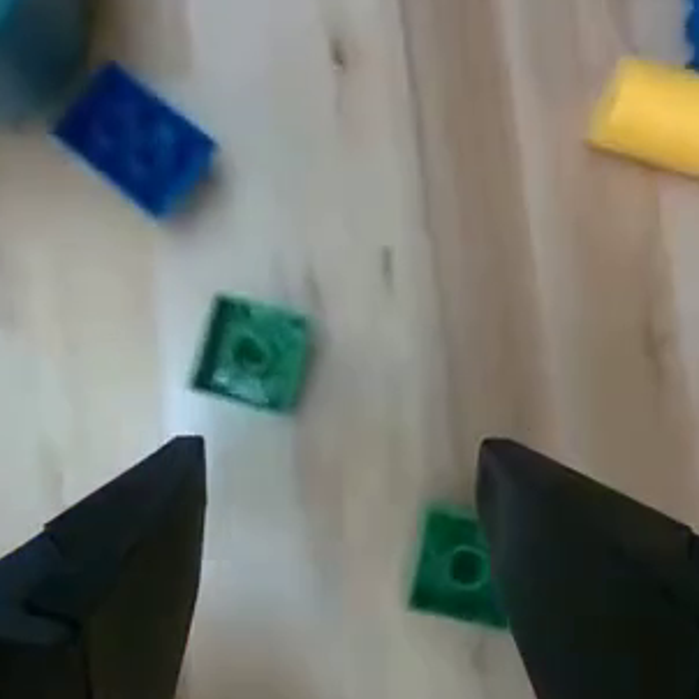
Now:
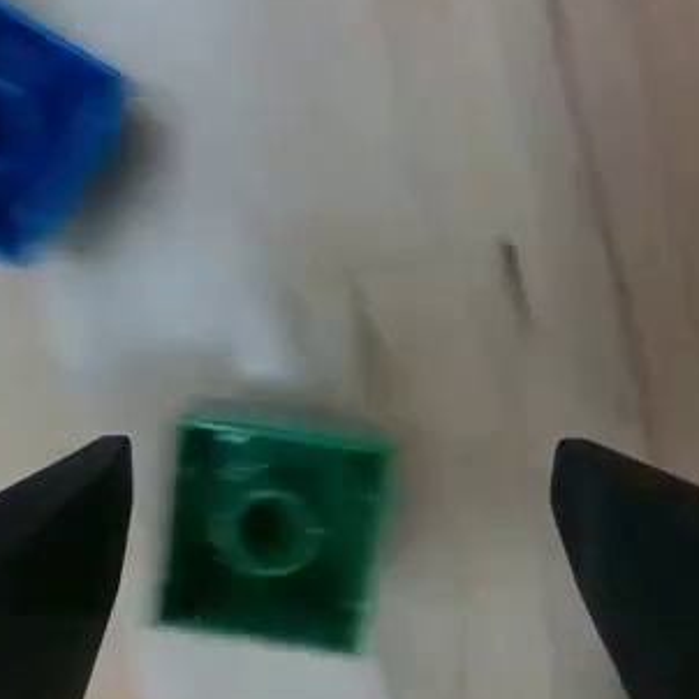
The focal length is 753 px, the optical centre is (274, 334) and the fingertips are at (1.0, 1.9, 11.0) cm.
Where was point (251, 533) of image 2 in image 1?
[239, 353]
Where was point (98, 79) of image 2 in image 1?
[204, 143]
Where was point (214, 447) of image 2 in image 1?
[232, 305]
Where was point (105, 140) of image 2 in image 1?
[203, 169]
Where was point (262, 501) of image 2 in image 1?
[250, 332]
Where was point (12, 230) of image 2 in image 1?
[157, 203]
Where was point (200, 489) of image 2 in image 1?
[219, 329]
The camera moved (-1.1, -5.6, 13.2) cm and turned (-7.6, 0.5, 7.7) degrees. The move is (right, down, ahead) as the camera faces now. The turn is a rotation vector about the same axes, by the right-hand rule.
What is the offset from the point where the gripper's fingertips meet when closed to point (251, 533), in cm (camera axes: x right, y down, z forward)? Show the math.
In image 1: (239, 353)
Lens distortion: small
With the camera's turn undone = (239, 353) rotated by (7.6, -0.5, -7.7) degrees = (228, 258)
Parallax in y = 258 − 533 = -275 px
Pixels from centre = 258 − 334 = -76 px
Depth = (focal length × move down − pixels from centre × move ahead) ÷ parallax = (753 × (-5.6) − (-76) × 13.2) ÷ (-275) = (-4216.8 − (-1003.2)) ÷ (-275) = -3213.6 ÷ (-275) = 11.7 cm
Right of the camera = (x − centre x) × depth ÷ focal length = (251 − 274) × 11.7 ÷ 753 = -0.4 cm
Down from the camera = (y − centre y) × depth ÷ focal length = (533 − 334) × 11.7 ÷ 753 = 3.1 cm
From the fingertips = (right, down, depth) − fingertips = (-0.4, 3.1, 11.7) − (1.0, 1.9, 11.0) = (-1.4, 1.2, 0.7) cm
Would the fingertips close on that exact spot? maybe
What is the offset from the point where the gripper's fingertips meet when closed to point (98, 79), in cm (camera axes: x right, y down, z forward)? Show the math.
In image 1: (204, 143)
Lens distortion: small
With the camera's turn undone = (204, 143) rotated by (7.6, -0.5, -7.7) degrees = (161, 45)
Parallax in x = 161 − 98 = 63 px
Pixels from centre = 161 − 274 = -113 px
Depth = (focal length × move right − pixels from centre × move ahead) ÷ parallax = (753 × (-1.1) − (-113) × 13.2) ÷ 63 = (-828.3 − (-1491.6)) ÷ 63 = 663.3 ÷ 63 = 10.5 cm
Right of the camera = (x − centre x) × depth ÷ focal length = (98 − 274) × 10.5 ÷ 753 = -2.5 cm
Down from the camera = (y − centre y) × depth ÷ focal length = (79 − 334) × 10.5 ÷ 753 = -3.6 cm
From the fingertips = (right, down, depth) − fingertips = (-2.5, -3.6, 10.5) − (1.0, 1.9, 11.0) = (-3.5, -5.5, -0.5) cm
Would the fingertips close on that exact spot? no
